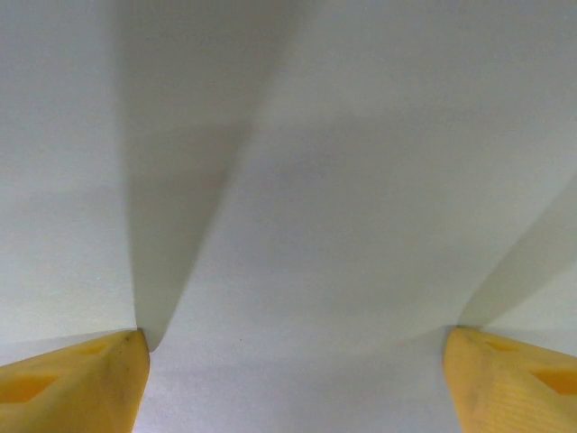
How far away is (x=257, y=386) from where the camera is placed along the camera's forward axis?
0.344 feet

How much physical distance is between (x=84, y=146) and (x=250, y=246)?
4.1 centimetres

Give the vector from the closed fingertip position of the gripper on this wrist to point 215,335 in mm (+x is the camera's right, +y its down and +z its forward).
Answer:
(-21, -3, 2)

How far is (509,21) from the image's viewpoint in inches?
2.44

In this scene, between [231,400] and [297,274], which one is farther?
[231,400]

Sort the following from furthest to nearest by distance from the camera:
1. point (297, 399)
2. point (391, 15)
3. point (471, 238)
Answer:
point (297, 399)
point (471, 238)
point (391, 15)

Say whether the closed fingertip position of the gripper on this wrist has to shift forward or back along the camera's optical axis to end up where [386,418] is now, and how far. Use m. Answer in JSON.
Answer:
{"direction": "forward", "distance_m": 0.018}

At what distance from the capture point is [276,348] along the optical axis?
0.10 metres

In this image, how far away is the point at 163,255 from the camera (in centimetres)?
8.4

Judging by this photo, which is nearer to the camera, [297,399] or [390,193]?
[390,193]

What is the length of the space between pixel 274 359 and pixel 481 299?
58 mm

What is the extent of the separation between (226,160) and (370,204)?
0.106ft

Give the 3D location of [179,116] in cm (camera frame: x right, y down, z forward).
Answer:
(-2.1, -1.9, 6.9)

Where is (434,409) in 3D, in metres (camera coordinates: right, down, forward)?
(0.046, 0.061, 0.110)

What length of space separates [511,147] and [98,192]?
0.09 meters

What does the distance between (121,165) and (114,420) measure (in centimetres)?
5.7

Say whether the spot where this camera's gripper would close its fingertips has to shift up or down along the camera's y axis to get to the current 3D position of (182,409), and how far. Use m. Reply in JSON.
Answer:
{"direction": "down", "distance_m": 0.026}

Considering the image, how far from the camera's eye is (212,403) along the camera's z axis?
0.356ft

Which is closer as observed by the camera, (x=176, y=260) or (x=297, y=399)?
(x=176, y=260)

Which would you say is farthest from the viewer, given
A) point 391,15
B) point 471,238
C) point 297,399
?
point 297,399

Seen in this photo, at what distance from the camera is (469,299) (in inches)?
3.56

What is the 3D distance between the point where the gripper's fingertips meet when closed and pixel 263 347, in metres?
0.01

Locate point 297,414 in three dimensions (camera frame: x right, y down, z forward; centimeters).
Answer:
(0.3, 6.2, 11.1)

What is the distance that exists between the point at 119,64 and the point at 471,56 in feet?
0.21

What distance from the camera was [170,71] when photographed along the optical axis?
0.215ft

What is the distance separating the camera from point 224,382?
104mm

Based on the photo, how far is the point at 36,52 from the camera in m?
0.06
